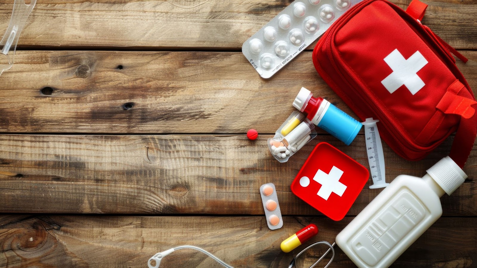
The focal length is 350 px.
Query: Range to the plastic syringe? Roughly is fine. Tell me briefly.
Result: Its depth is about 405mm.
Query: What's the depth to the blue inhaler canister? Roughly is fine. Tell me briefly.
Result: Estimated at 387mm.
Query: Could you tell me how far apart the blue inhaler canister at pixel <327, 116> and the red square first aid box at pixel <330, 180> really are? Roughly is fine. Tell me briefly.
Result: Around 74mm, point to point.
